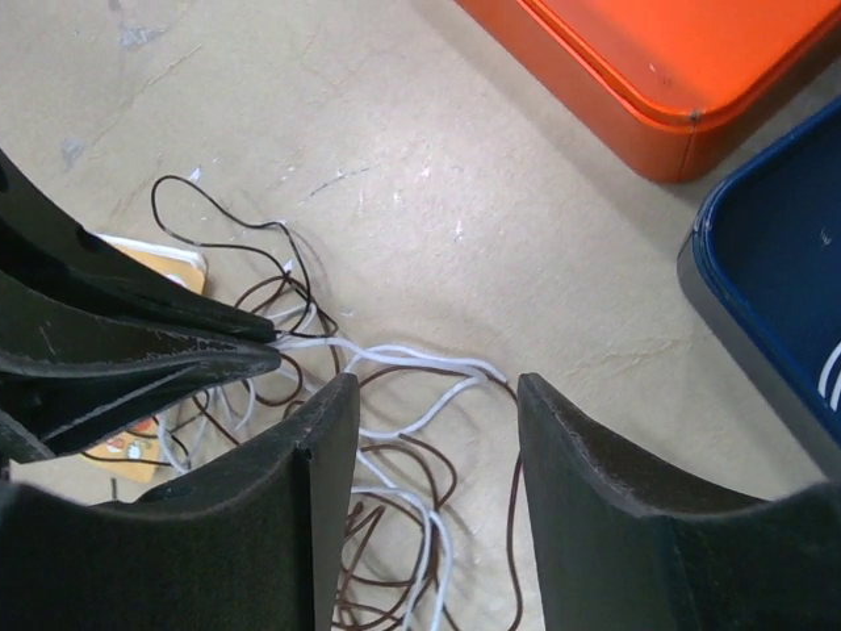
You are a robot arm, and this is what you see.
Taking the orange bin located at column 670, row 71 as reference, does the dark blue tray located at column 840, row 229 lie to the right or left of it in the picture?
Answer: right
moving the gripper 50 mm forward: do the fingertips end up past the dark blue tray located at column 840, row 229?
Answer: no
Relative to where the orange bin located at column 670, row 71 is in the frame, is the dark blue tray located at column 840, row 229 up or down?
Answer: down
